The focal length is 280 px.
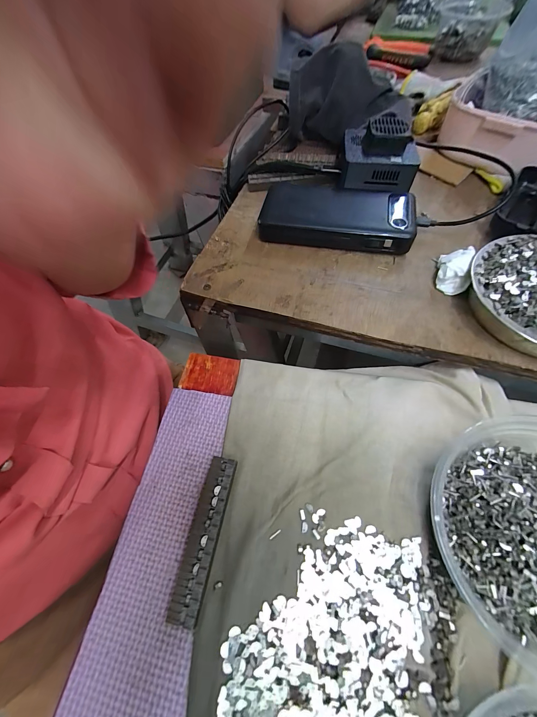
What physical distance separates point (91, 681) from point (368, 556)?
180 millimetres

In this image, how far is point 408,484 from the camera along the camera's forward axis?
0.207 meters

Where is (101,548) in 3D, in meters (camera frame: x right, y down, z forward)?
(-0.159, 0.181, 0.266)

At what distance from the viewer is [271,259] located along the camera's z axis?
11.42 inches

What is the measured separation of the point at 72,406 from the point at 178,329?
732 mm

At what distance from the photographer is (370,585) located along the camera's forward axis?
0.577 ft

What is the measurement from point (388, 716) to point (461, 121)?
1.687 feet

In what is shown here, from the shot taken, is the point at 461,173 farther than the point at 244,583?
Yes

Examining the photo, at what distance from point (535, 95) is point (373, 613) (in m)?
0.487

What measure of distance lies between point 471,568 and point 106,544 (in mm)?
299

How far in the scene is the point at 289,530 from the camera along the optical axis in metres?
0.194

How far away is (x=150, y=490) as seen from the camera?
213 mm

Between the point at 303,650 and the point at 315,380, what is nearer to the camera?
the point at 303,650

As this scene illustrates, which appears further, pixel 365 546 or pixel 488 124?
pixel 488 124

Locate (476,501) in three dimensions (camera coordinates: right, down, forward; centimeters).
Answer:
(12.8, 8.8, 17.3)

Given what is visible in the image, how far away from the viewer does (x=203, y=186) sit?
0.494 meters

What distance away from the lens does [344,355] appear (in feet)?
1.032

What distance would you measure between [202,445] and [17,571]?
0.183 meters

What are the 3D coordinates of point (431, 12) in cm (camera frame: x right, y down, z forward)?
(32.1, -68.2, 55.3)

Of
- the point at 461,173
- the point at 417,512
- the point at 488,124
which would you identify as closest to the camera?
the point at 417,512

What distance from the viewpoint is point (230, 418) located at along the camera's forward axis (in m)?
0.235

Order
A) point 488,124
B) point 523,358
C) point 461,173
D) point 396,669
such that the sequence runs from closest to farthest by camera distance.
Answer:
point 396,669 → point 523,358 → point 488,124 → point 461,173

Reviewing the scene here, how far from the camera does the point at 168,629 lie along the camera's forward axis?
174mm
